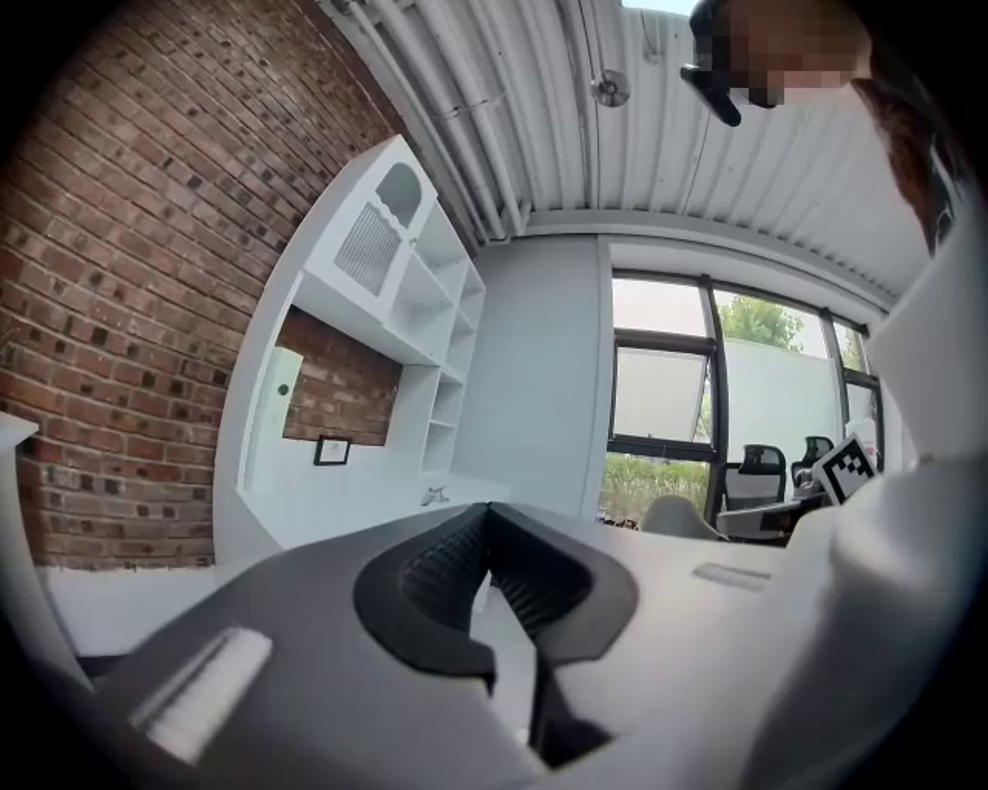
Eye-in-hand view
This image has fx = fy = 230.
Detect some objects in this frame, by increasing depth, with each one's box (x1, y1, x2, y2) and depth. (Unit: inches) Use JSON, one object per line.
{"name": "white cabinet", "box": [293, 139, 485, 474], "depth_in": 26.3}
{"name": "gray chair", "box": [639, 495, 726, 540], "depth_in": 42.4}

